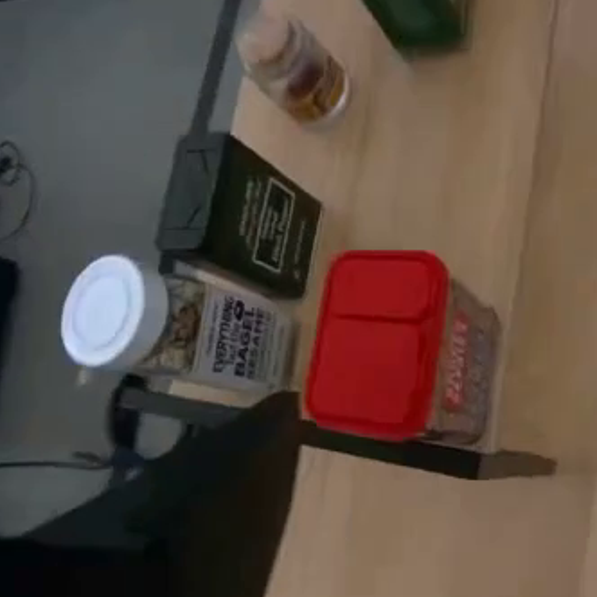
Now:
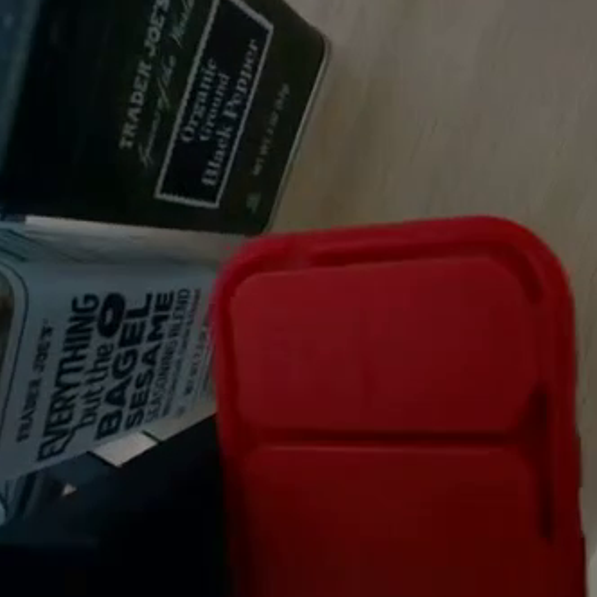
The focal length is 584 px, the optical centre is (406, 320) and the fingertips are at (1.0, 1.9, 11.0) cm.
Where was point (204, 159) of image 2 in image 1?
[271, 248]
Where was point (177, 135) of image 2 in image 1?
[259, 235]
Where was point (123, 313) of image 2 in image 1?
[243, 311]
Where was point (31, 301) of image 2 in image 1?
[211, 293]
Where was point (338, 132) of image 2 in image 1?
[333, 241]
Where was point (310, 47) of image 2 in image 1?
[313, 204]
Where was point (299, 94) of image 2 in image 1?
[311, 224]
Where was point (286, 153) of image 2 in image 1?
[309, 253]
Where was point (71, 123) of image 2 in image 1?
[223, 224]
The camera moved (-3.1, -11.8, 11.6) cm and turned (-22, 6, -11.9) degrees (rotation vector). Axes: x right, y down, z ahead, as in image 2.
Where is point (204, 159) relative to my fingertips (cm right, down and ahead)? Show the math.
In image 1: (271, 248)
Lens distortion: small
With the camera's turn undone = (271, 248) rotated by (22, -6, 11.9) degrees = (226, -50)
Parallax in y = -50 - 159 = -209 px
Pixels from centre = -50 - 320 = -370 px
Depth = (focal length · move down - pixels from centre · move ahead) / parallax = (584 · (-11.8) - (-370) · 11.6) / (-209) = (-6891.2 - (-4292)) / (-209) = -2599.2 / (-209) = 12.4 cm
Right of the camera = (x - centre x) · depth / focal length = (204 - 406) · 12.4 / 584 = -4.3 cm
Down from the camera = (y - centre y) · depth / focal length = (159 - 320) · 12.4 / 584 = -3.4 cm
From the fingertips = (right, down, depth) - fingertips = (-4.3, -3.4, 12.4) - (1.0, 1.9, 11.0) = (-5.3, -5.3, 1.4) cm
If I closed now, would that point be between the fingertips? no
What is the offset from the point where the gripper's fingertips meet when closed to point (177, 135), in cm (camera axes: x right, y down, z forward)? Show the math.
In image 1: (259, 235)
Lens distortion: small
With the camera's turn undone = (259, 235) rotated by (22, -6, 11.9) degrees = (214, -72)
Parallax in y = -72 - 135 = -207 px
Pixels from centre = -72 - 320 = -392 px
Depth = (focal length · move down - pixels from centre · move ahead) / parallax = (584 · (-11.8) - (-392) · 11.6) / (-207) = (-6891.2 - (-4547.2)) / (-207) = -2344 / (-207) = 11.3 cm
Right of the camera = (x - centre x) · depth / focal length = (177 - 406) · 11.3 / 584 = -4.4 cm
Down from the camera = (y - centre y) · depth / focal length = (135 - 320) · 11.3 / 584 = -3.6 cm
From the fingertips = (right, down, depth) - fingertips = (-4.4, -3.6, 11.3) - (1.0, 1.9, 11.0) = (-5.4, -5.5, 0.3) cm
If I closed now, would that point be between the fingertips? no
